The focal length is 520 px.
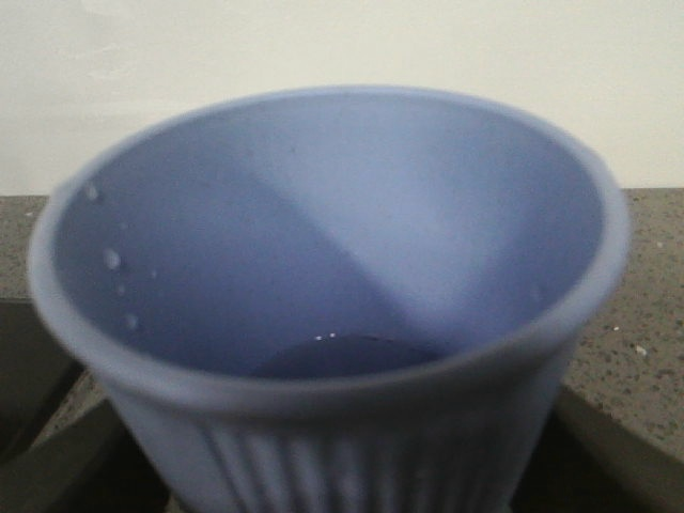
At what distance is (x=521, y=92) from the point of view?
0.27 meters

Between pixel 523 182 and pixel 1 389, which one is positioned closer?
pixel 523 182

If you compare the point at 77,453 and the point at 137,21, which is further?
the point at 137,21

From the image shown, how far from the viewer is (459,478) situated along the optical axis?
6.5 cm

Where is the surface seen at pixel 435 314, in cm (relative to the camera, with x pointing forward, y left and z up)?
(12.4, -2.1, -1.6)

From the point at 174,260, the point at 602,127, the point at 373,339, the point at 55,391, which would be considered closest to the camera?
the point at 174,260

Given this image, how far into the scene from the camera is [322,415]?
52mm

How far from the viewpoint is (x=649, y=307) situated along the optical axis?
0.20 m

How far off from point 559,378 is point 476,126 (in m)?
0.05

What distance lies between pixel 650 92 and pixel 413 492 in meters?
0.27

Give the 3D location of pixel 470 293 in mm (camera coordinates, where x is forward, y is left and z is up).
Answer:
(113, -27, -10)

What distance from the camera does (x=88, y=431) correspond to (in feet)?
0.25

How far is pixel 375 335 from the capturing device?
0.14 m

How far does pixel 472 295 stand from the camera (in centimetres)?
11.3

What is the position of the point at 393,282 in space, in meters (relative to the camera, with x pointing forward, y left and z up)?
(0.127, -0.012, -0.009)

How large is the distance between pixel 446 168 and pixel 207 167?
0.161 ft

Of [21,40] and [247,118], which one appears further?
[21,40]

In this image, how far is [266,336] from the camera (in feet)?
0.42

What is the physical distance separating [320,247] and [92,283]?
0.181 ft

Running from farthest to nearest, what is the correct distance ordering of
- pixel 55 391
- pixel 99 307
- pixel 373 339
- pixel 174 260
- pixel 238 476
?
pixel 55 391 → pixel 373 339 → pixel 174 260 → pixel 99 307 → pixel 238 476

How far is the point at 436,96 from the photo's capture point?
106mm

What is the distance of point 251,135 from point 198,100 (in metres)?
0.20

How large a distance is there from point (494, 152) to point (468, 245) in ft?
0.07
